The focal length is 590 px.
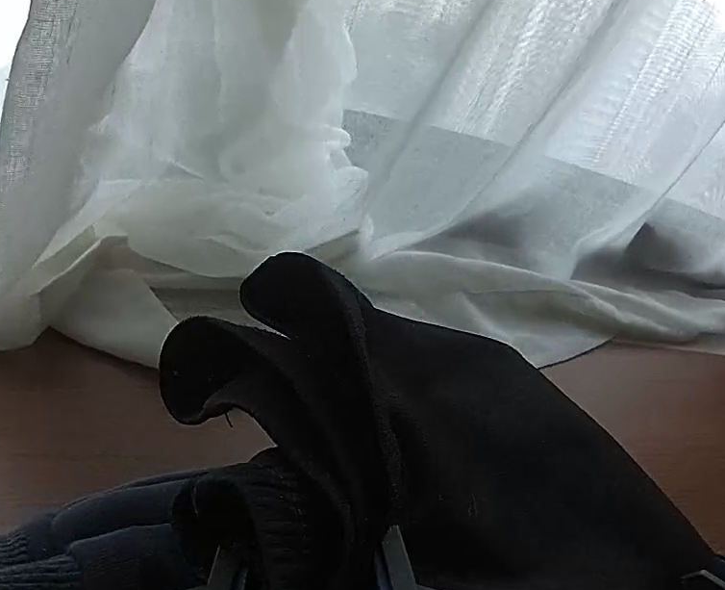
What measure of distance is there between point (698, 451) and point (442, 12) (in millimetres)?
420

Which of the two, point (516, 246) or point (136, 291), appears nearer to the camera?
point (136, 291)

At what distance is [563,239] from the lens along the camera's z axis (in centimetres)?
52.5

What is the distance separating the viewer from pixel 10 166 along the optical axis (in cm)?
19.2

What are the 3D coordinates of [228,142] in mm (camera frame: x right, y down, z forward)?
(-76, -90, 329)

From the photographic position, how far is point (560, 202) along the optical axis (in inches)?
19.92

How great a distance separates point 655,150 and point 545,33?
0.18 meters

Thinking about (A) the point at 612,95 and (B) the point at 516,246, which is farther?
(B) the point at 516,246

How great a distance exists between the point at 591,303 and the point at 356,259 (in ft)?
0.79

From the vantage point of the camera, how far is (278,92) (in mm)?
315

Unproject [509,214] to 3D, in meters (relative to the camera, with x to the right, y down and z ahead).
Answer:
(0.127, -0.072, 0.500)

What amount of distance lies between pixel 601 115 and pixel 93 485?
1.459 feet

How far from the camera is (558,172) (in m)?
0.48

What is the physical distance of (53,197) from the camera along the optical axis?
249 mm

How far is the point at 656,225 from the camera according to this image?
59.0 centimetres

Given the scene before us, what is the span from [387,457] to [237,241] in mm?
273

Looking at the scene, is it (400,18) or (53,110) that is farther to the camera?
(400,18)

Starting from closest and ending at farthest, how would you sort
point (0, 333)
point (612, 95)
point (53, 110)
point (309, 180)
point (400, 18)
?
point (53, 110) → point (0, 333) → point (400, 18) → point (309, 180) → point (612, 95)

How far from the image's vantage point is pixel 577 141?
45.7 centimetres

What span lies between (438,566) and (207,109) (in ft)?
0.88

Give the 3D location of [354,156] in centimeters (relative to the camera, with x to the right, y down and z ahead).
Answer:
(-0.5, -10.3, 42.9)

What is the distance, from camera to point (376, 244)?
1.492ft

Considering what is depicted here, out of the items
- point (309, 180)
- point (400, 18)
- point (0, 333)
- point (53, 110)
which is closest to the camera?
point (53, 110)
